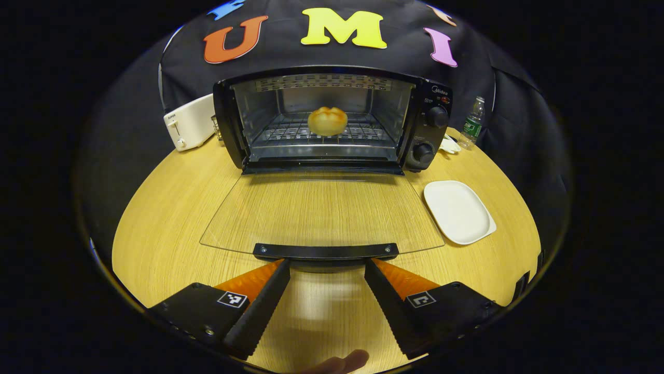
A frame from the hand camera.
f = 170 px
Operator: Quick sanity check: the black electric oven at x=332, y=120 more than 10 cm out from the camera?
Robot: yes
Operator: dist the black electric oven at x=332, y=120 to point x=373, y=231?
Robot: Approximately 18.4 cm.
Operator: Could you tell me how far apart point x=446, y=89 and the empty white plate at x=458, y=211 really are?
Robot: Just about 19.8 cm.
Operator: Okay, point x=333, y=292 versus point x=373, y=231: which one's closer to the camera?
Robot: Point x=333, y=292 is closest.
